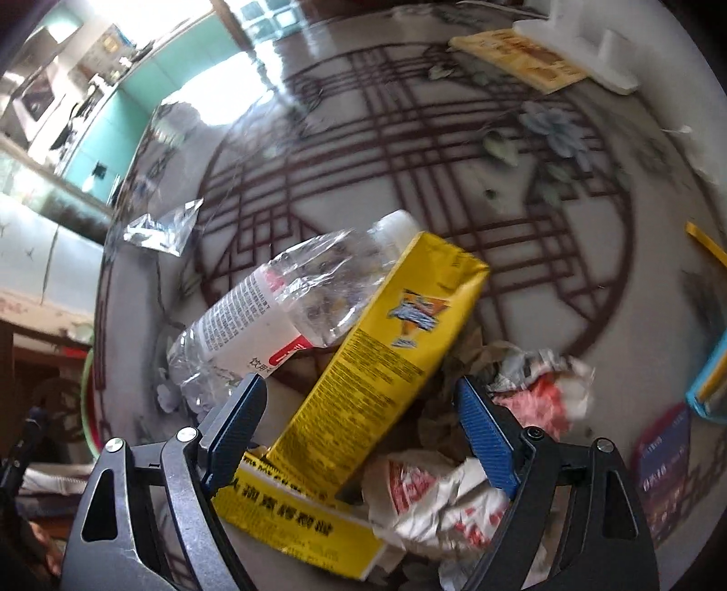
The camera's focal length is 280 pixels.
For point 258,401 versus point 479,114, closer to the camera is point 258,401.
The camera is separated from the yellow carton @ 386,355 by 113 mm.
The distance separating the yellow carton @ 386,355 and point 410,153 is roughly 172 mm.
